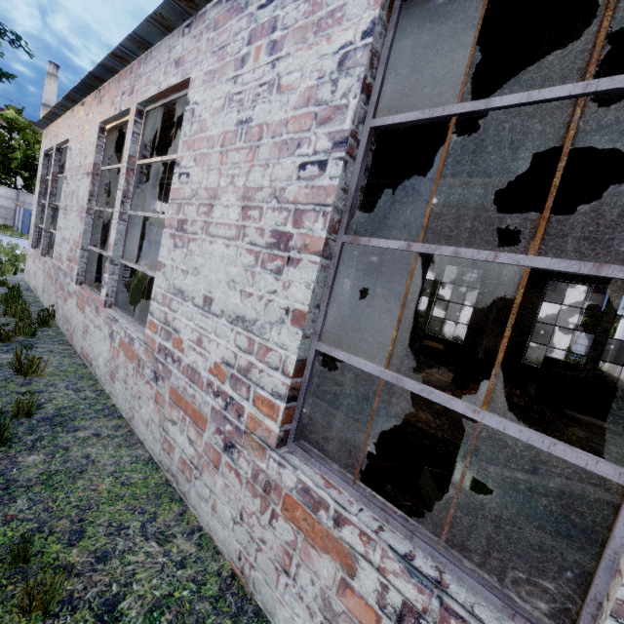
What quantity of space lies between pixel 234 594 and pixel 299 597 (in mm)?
604

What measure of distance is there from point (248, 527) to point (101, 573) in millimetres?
1041

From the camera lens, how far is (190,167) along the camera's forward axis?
342cm

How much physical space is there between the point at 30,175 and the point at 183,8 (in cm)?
3964

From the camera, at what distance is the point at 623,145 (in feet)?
12.0

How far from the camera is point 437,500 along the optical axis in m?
2.51

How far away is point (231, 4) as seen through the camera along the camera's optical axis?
3096 millimetres

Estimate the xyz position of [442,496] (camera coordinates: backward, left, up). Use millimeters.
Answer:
(-2488, -1038, -1474)

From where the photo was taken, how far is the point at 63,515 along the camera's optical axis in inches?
102

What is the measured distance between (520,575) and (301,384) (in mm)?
2204

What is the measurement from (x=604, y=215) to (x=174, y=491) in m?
7.97

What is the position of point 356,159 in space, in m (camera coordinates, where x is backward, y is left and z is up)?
(-2.12, -0.30, 1.04)

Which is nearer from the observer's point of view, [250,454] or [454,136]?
[250,454]

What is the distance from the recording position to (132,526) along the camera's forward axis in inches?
104

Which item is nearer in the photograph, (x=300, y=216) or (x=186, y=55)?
(x=300, y=216)

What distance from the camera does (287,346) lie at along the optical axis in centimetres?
226

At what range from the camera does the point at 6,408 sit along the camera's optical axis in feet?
12.4

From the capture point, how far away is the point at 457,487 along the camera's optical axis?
103 inches

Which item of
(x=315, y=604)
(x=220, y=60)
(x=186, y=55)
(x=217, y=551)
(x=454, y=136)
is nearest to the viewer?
(x=315, y=604)

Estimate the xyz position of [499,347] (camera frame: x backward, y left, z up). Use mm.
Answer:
(-11836, -7120, -1350)

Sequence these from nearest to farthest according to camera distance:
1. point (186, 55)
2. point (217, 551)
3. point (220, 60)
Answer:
point (217, 551)
point (220, 60)
point (186, 55)

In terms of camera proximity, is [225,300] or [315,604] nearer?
[315,604]

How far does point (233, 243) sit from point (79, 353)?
4.85 meters
